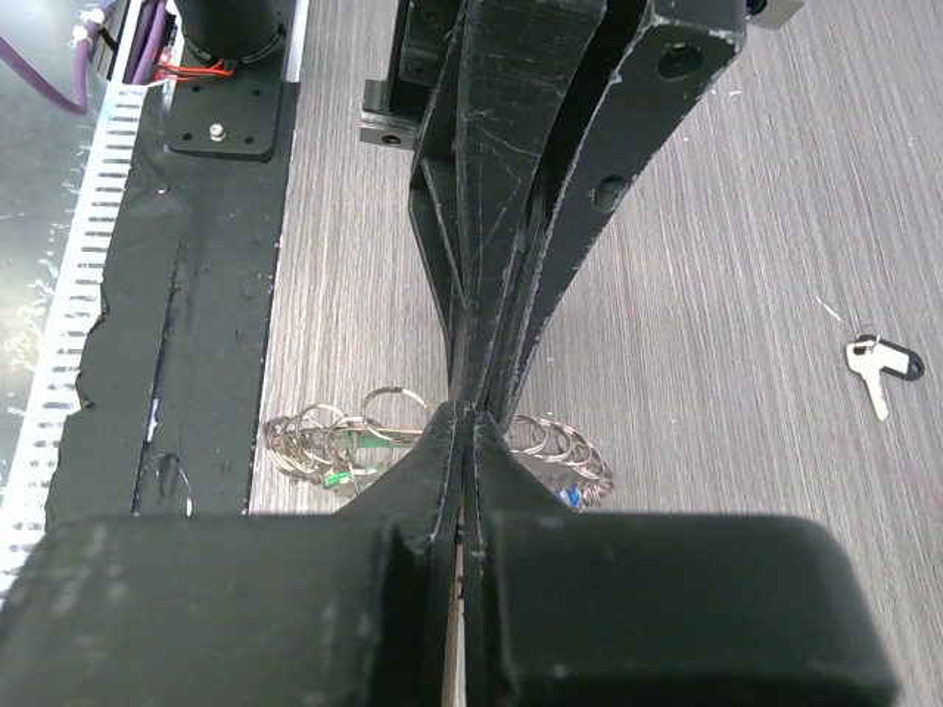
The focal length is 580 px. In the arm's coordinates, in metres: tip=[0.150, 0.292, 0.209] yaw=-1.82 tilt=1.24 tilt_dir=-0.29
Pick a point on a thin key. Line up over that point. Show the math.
Thin key: at (865, 361)
Going straight down, the gripper lands at: (428, 502)
Gap right in the image ≈ 0.285 m
Gap up in the image ≈ 0.095 m
Image right, in the arm's axes = (cos(yaw), sin(yaw)) = (cos(-1.82), sin(-1.82)) = (-0.247, -0.969)
Image up, in the arm's axes = (-sin(yaw), cos(yaw)) = (0.969, -0.247)
Move = gap right × image right + gap up × image up = 0.285 × (-0.247, -0.969) + 0.095 × (0.969, -0.247) = (0.022, -0.300) m
Goal = tip + move = (0.150, 0.292) + (0.022, -0.300) = (0.172, -0.008) m
Length of the move = √(0.022² + (-0.300)²) = 0.301 m
Lined up to begin with (within 0.02 m)? 0.301 ≥ 0.02, so no
